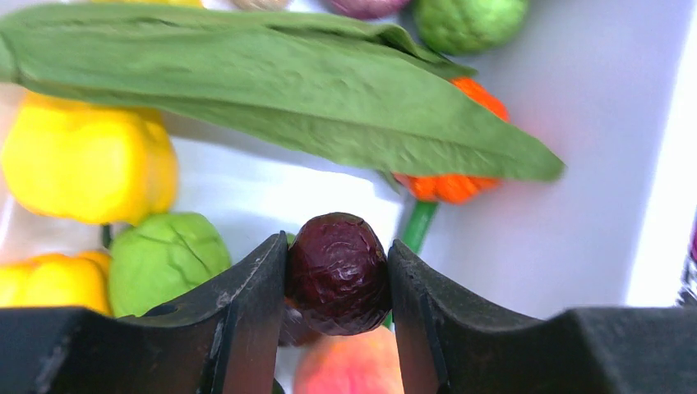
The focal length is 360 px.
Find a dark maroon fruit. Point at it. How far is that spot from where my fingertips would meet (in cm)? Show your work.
Where the fingertips would meet: pixel (337, 245), depth: about 14.9 cm
Dark maroon fruit: pixel (337, 263), depth: about 12.5 cm
Forward = object depth - fingertip depth = 12.5 - 14.9 = -2.4 cm
Right of the fingertips: about 0.0 cm
Down from the fingertips: about 0.3 cm
Straight-line distance = sqrt(forward^2 + right^2 + down^2) = sqrt((-2.4)^2 + 0.0^2 + 0.3^2) = 2.4 cm
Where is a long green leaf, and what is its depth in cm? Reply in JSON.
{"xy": [280, 91], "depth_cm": 17.3}
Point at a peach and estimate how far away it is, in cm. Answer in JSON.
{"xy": [348, 370], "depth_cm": 19.5}
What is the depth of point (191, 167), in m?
0.237
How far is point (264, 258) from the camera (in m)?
0.114
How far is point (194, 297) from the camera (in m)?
0.084
